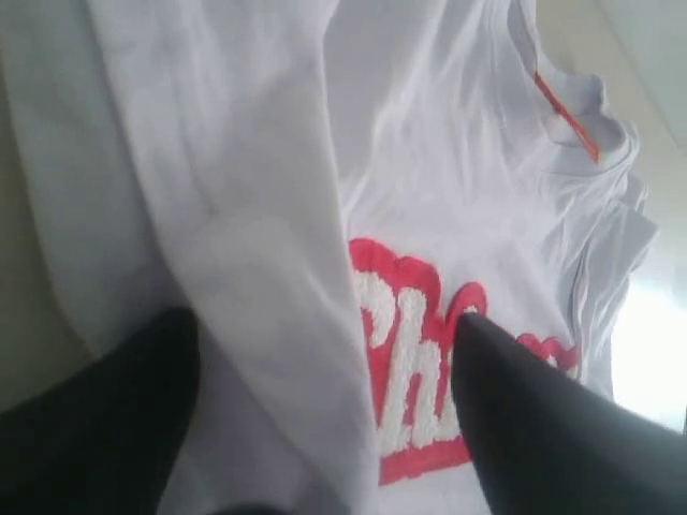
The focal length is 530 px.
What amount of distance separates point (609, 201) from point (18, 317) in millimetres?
345

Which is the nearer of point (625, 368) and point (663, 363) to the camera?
point (625, 368)

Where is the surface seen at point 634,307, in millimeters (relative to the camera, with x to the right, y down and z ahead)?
(288, 73, 523)

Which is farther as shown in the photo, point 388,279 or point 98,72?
point 388,279

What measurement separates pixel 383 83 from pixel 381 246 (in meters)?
0.06

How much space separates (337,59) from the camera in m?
0.16

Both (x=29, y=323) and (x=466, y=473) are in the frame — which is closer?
(x=29, y=323)

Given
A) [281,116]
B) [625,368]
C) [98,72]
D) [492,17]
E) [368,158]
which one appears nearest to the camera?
[98,72]

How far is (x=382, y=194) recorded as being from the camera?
0.18 meters

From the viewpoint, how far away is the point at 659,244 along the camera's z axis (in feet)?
1.92

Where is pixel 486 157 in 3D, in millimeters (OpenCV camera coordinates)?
(65, -34, 237)

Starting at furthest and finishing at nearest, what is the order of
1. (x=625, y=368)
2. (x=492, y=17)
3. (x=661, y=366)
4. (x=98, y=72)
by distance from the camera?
(x=661, y=366)
(x=625, y=368)
(x=492, y=17)
(x=98, y=72)

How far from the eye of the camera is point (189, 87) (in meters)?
0.12

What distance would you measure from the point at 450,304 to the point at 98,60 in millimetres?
173

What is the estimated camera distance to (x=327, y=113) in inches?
6.08

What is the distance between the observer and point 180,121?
11.9cm

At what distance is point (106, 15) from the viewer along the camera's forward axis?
4.23 inches

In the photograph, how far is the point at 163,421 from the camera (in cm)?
10.5

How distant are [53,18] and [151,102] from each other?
0.075ft

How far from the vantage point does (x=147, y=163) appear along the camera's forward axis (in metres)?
0.12

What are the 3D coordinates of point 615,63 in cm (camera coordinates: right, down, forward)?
(20.6, -12.7, 40.0)

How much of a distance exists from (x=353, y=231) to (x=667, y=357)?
68.8 cm

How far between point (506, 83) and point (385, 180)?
96mm
